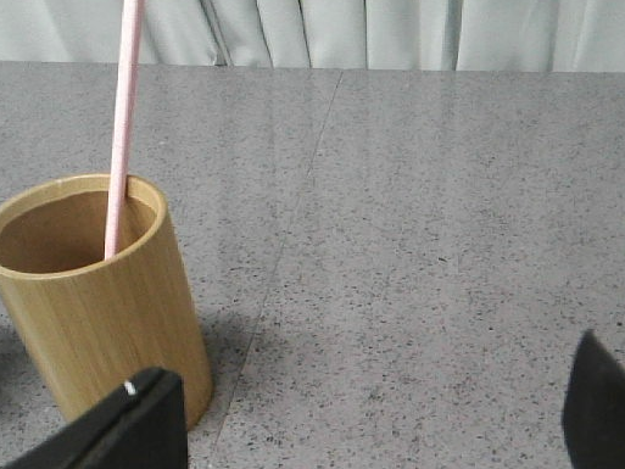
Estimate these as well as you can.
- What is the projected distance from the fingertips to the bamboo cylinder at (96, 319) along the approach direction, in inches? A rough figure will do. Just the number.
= 5
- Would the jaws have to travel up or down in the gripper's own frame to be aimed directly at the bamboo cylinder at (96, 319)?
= down
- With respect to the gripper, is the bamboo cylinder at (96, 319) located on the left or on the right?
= left
